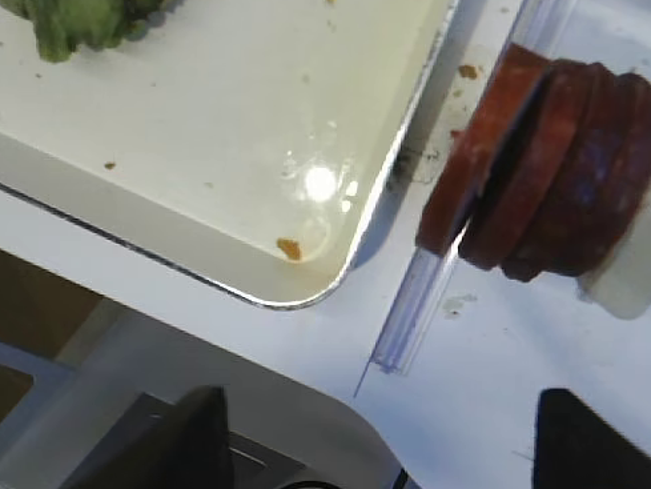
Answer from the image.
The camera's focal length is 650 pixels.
move needed by the fingertips to reach the tray at (221, 144), gripper frame
Give it in cm. A rough figure will do. Left: 6 centimeters; up: 2 centimeters; forward: 14 centimeters
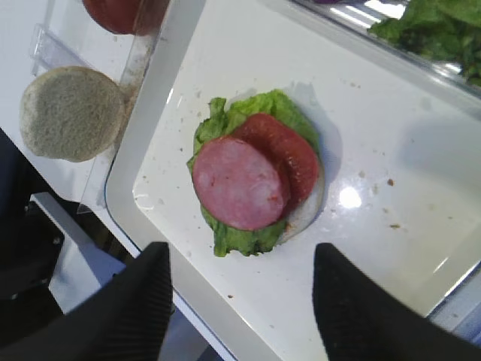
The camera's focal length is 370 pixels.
move needed by the fingertips to reach the tray at (400, 128), gripper frame
Give it in cm. A rough figure will do. Right: 9 centimeters; up: 2 centimeters; forward: 11 centimeters
